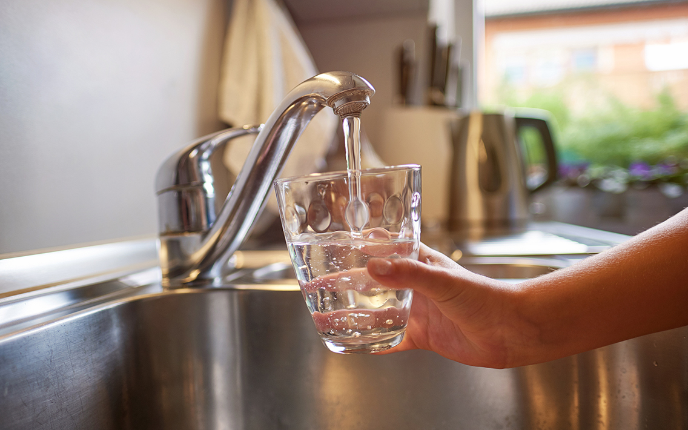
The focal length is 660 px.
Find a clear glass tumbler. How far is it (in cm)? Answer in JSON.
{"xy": [349, 249], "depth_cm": 36.8}
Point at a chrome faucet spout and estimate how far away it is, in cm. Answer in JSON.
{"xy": [251, 187], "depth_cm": 48.7}
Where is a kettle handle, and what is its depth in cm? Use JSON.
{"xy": [545, 143], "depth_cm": 110.3}
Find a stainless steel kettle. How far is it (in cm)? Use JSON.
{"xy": [495, 170], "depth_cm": 108.8}
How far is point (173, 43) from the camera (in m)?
0.69
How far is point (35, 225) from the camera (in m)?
0.50
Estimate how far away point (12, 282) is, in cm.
46.7
